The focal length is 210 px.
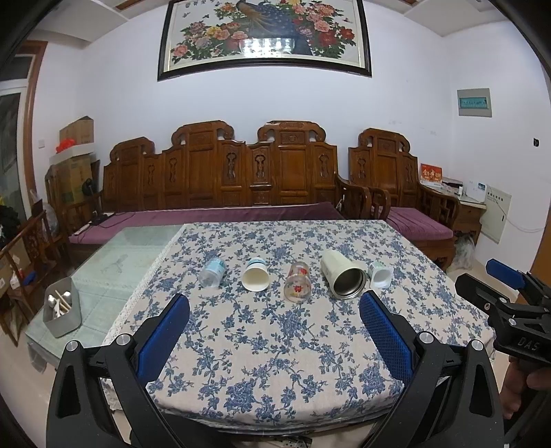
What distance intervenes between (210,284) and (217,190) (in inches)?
45.60

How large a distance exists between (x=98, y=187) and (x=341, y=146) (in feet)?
7.586

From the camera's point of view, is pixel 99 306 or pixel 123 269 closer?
pixel 99 306

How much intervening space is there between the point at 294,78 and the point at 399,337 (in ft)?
5.899

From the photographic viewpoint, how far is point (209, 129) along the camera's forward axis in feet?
4.767

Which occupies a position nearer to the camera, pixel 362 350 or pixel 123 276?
pixel 362 350

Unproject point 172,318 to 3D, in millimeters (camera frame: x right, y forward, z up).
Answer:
(-51, 90, -41)

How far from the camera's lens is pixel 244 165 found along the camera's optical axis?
1535 mm

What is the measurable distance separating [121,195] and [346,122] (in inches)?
81.10

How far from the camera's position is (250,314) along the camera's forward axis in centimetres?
45.3

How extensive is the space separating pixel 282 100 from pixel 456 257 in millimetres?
1923

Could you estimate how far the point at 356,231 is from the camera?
0.871m

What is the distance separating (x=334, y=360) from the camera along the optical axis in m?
0.334

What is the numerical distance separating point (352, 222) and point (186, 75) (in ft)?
5.577

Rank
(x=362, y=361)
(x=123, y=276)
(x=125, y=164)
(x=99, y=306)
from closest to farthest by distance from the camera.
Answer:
(x=362, y=361) → (x=99, y=306) → (x=123, y=276) → (x=125, y=164)

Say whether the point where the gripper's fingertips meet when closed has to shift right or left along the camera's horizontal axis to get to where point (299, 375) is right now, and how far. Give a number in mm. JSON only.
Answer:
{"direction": "right", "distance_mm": 42}

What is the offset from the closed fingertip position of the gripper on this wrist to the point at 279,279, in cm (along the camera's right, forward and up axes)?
(1.2, 44.4, -9.0)

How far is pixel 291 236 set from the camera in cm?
82.6

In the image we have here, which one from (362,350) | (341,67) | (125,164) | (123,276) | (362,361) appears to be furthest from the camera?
(125,164)

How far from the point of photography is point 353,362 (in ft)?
1.064

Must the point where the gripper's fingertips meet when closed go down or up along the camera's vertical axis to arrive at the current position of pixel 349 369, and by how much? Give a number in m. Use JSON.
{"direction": "down", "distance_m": 0.211}

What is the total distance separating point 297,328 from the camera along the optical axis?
414 mm

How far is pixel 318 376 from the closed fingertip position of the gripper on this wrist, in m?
0.289

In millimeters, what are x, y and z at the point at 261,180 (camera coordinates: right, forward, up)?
(-99, 1559, 403)

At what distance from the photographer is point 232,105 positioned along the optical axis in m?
1.412

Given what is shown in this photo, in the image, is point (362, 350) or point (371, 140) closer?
point (362, 350)

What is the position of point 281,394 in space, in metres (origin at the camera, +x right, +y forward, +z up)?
(0.011, 0.276, -0.263)
